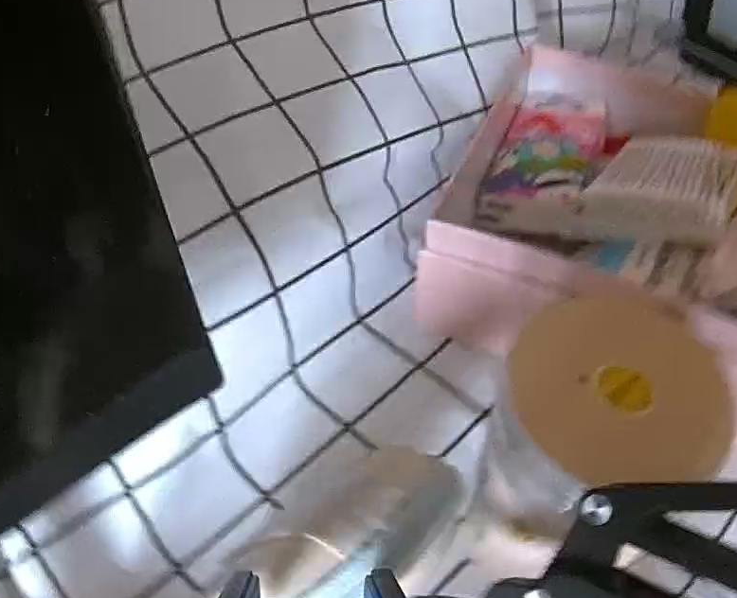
**What's the distance from my viewpoint to the cream-lidded jar at (x=620, y=387)? In cm, please.**
20.9

**Who is nearer to the camera, the spot at (x=607, y=27) or the pink box at (x=496, y=273)?**
pink box at (x=496, y=273)

**what is distance of the spot at (x=146, y=411) to the camera
In cm, please.**
20.3

**Does the spot at (x=529, y=589) fall at a range of less than 30cm from the camera?**
yes

**What's the as-the-crow-flies distance from the cream-lidded jar at (x=620, y=387) to the pink box at (x=496, y=273)? In cm, please.**
11.0

**How far is the spot at (x=230, y=148) from me, looking through this camera? In cm, please.**
30.4

